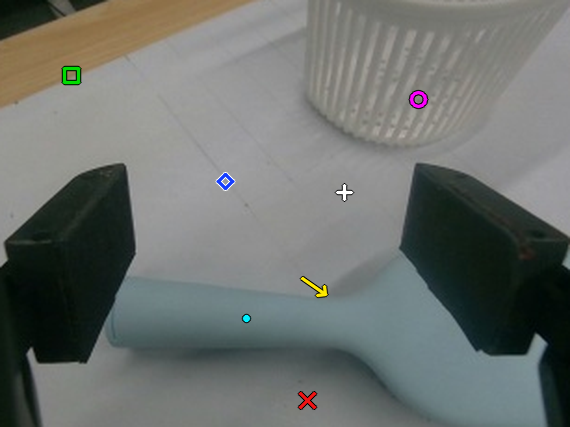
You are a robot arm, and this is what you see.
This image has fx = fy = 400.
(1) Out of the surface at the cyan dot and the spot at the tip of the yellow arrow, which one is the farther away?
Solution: The spot at the tip of the yellow arrow.
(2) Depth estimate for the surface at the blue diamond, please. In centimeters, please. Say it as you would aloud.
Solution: Twenty-three centimetres.
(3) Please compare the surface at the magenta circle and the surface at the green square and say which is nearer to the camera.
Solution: The surface at the magenta circle.
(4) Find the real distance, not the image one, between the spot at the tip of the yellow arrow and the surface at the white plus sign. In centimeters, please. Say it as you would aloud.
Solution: Six centimetres.
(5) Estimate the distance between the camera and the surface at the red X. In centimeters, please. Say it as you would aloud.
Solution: Seventeen centimetres.
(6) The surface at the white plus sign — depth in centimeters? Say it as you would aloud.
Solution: Twenty-three centimetres.
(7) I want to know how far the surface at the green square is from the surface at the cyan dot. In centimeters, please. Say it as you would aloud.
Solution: Twenty-two centimetres.
